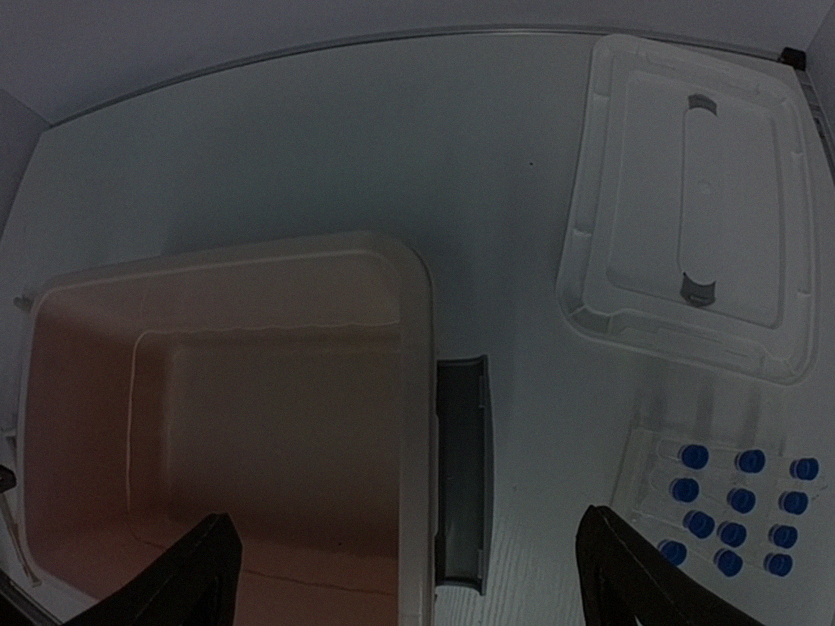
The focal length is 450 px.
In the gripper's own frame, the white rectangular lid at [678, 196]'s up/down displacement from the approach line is four centimetres up.
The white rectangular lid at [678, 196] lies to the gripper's right.
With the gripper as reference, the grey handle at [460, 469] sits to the right.
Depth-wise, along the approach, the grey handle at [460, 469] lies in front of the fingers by six centimetres.
